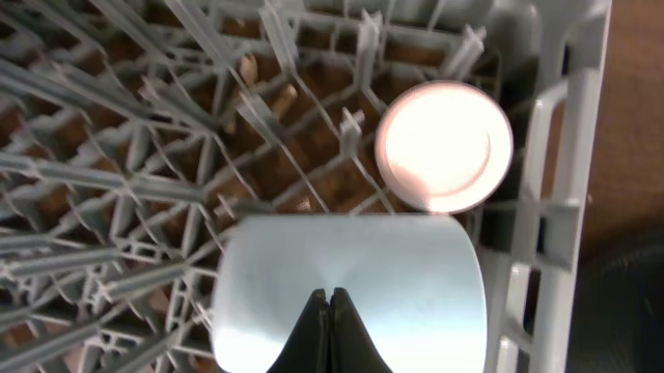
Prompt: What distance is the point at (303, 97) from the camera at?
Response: 259 millimeters.

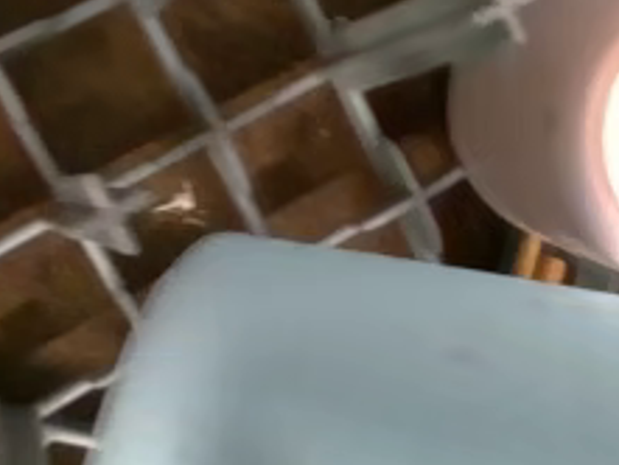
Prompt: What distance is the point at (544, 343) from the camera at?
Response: 112 millimeters.

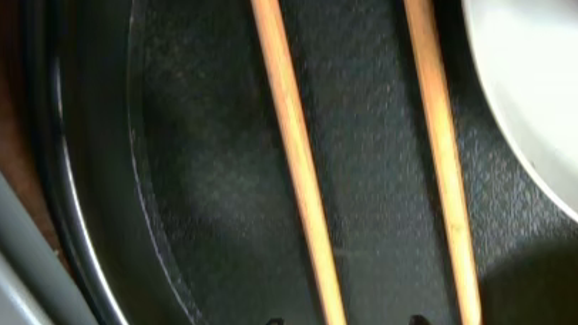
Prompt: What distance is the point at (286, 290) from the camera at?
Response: 158 millimeters.

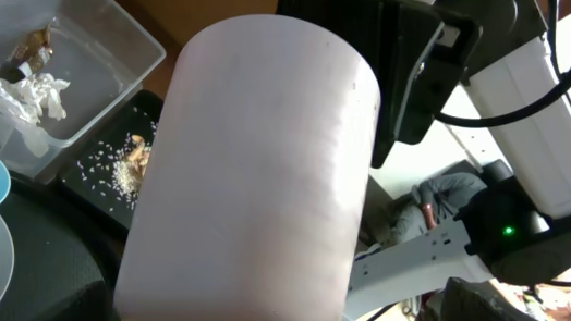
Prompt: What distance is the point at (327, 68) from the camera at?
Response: 99 millimeters.

